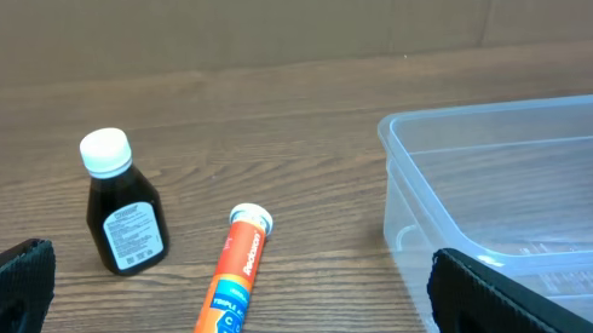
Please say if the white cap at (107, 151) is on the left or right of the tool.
Left for the white cap at (107, 151).

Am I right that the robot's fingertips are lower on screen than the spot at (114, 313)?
No.

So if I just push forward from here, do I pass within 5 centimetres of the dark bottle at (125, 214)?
no

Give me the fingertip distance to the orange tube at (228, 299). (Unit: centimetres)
The fingertips are 16.3 centimetres from the orange tube at (228, 299).

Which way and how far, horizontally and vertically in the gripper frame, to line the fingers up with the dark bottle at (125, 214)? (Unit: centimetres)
In the end effector's frame, pointing the fingers straight at the dark bottle at (125, 214) calls for a shift of 7.8 centimetres left and 10.1 centimetres down.

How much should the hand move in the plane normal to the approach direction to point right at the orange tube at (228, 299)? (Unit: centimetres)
To center the orange tube at (228, 299) on the tool axis, the gripper moves 0.7 centimetres left and 13.0 centimetres down.

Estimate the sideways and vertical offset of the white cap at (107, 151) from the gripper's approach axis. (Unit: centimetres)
The in-plane displacement from the gripper axis to the white cap at (107, 151) amounts to 8.5 centimetres left and 5.5 centimetres down.

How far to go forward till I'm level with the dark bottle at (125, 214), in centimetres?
Close to 14.1 centimetres.

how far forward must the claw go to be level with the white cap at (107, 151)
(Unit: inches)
Estimated 5.8 inches.

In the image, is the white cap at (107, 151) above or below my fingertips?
The white cap at (107, 151) appears above the fingertips in the image.

